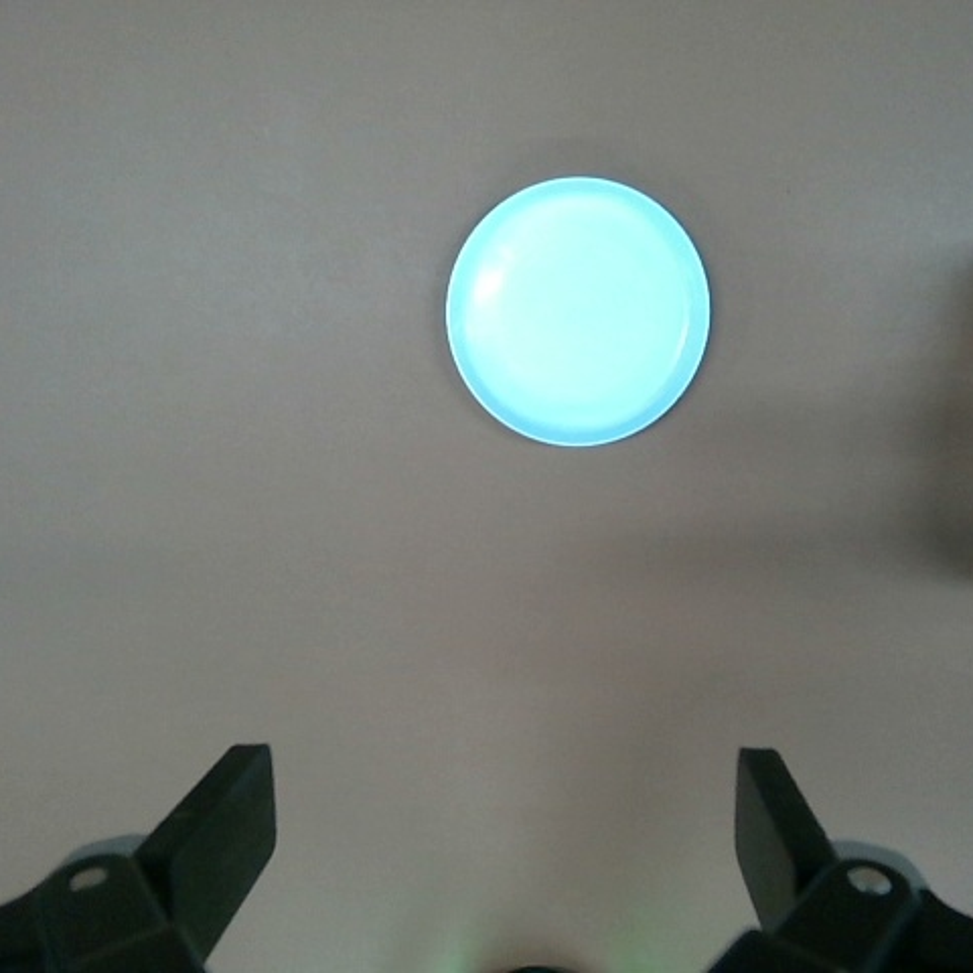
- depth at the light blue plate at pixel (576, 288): 56 centimeters.
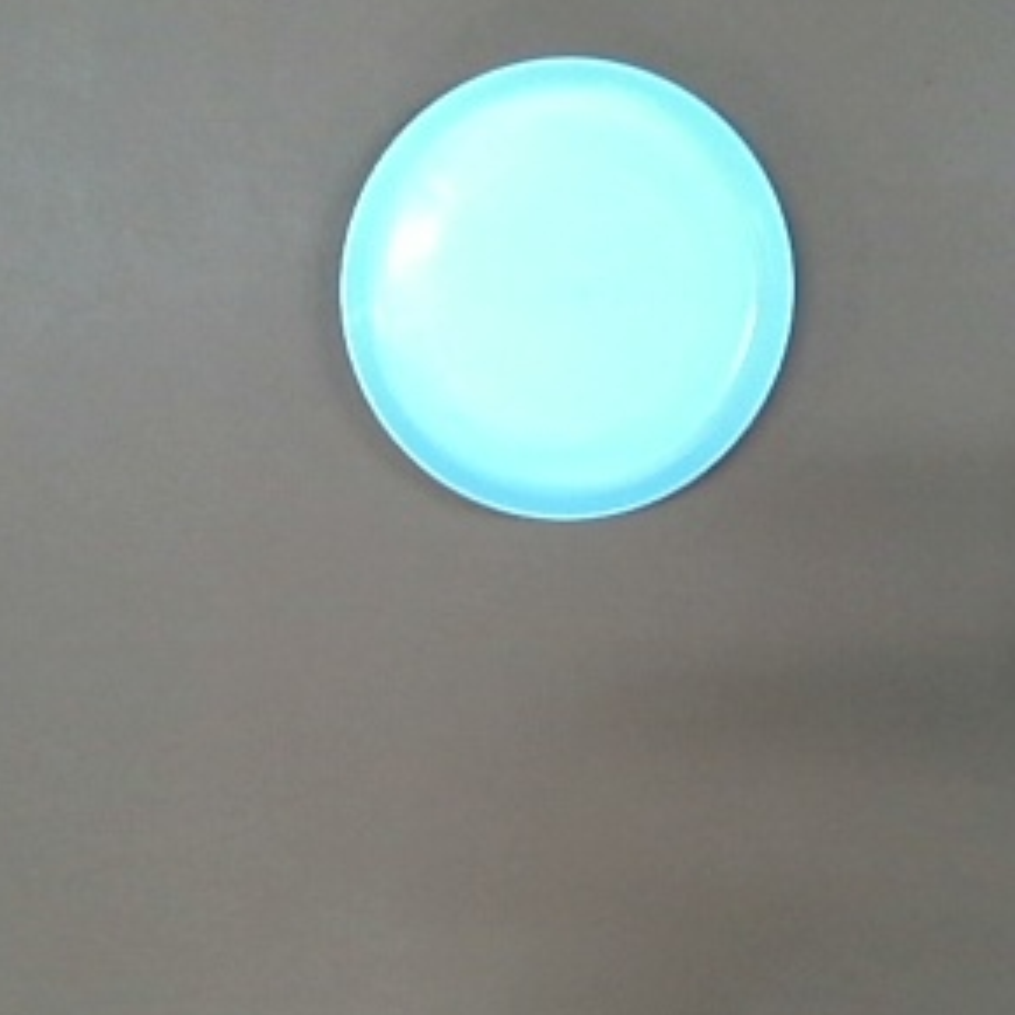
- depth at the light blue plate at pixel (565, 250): 56 centimeters.
